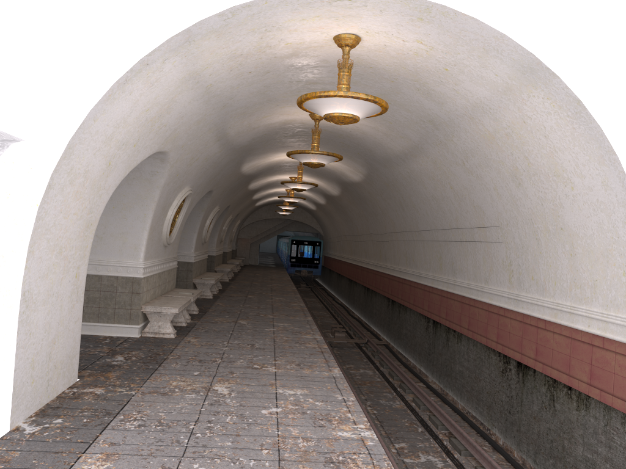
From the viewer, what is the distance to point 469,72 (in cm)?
590

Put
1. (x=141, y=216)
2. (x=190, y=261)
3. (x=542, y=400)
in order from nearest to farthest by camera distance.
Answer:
(x=542, y=400) < (x=141, y=216) < (x=190, y=261)

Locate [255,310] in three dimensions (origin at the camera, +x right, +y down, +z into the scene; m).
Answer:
(-1.40, 1.84, 13.11)

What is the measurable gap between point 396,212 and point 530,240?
666 centimetres

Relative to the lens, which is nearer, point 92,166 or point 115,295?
point 92,166

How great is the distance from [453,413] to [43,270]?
280 inches

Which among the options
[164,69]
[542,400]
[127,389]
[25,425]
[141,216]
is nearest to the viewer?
[25,425]

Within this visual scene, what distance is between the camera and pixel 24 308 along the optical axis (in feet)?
15.1

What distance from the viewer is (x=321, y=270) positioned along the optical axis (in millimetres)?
34047

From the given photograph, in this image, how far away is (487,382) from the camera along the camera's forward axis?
8.75 m

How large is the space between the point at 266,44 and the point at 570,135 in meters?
3.29

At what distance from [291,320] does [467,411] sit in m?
4.18

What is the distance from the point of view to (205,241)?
16.3 meters

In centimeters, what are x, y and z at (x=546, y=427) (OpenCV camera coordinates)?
(296, 245, 688)

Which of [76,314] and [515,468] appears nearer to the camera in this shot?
[76,314]

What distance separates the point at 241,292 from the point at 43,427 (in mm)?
12622

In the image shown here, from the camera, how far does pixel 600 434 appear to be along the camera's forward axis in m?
5.80

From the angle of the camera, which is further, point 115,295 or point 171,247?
point 171,247

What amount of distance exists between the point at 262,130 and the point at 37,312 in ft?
20.5

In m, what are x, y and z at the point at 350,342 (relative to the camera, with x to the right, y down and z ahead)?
(1.11, 3.21, 16.02)

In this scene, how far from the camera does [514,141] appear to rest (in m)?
6.44

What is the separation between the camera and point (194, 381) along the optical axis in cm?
642

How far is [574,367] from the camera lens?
6177 millimetres
